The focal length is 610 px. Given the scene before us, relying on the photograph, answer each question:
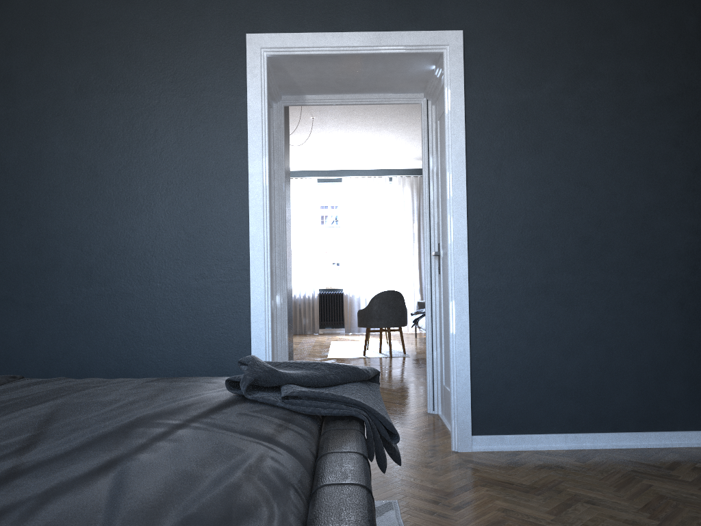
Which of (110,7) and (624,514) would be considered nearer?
(624,514)

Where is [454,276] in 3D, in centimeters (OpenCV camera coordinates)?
(56, 2, 328)

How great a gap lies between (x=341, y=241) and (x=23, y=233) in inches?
318

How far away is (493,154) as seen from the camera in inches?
130

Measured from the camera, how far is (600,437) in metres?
3.28

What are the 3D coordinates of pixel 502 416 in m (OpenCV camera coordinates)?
(0.83, 0.78, 3.29)

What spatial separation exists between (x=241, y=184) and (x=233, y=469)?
2395 millimetres

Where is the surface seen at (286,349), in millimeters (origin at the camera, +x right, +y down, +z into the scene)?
(-447, 537, 4236)

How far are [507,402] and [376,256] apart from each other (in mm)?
7525

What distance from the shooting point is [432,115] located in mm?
4173

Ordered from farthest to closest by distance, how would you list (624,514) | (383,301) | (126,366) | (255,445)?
(383,301), (126,366), (624,514), (255,445)

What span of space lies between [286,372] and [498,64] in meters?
2.36

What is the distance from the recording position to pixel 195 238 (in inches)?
130

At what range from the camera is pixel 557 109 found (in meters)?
3.32

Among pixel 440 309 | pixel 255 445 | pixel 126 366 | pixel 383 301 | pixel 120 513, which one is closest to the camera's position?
pixel 120 513

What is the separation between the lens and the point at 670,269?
3.31 meters

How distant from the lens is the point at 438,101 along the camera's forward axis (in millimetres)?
4013

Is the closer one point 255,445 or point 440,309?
point 255,445

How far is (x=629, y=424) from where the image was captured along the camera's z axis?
3298mm

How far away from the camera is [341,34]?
329 centimetres

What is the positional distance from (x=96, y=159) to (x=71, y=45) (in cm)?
64

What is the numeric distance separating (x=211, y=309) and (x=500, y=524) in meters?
1.82
